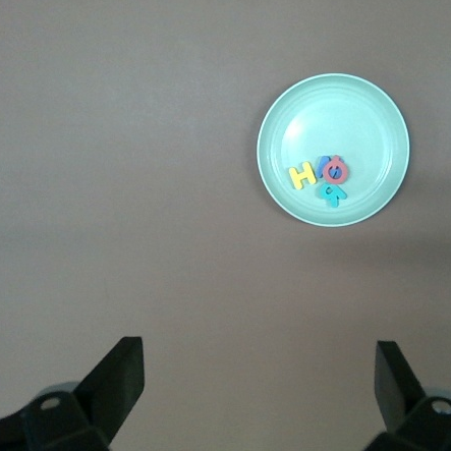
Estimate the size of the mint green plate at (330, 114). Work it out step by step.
Real size ≈ 20.1 cm
Edge pixels: (332, 73), (332, 226)
Size in pixels = 226 - 73 = 153 px
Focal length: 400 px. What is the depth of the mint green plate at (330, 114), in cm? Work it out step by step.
Depth = focal length * real size / size in pixels = 400 * 20.1 / 153 = 52.5 cm
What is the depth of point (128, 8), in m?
0.527
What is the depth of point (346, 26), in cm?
51.5
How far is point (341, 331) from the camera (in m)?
0.591
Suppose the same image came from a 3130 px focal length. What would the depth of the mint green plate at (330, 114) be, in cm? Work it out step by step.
Depth = focal length * real size / size in pixels = 3130 * 20.1 / 153 = 411.2 cm
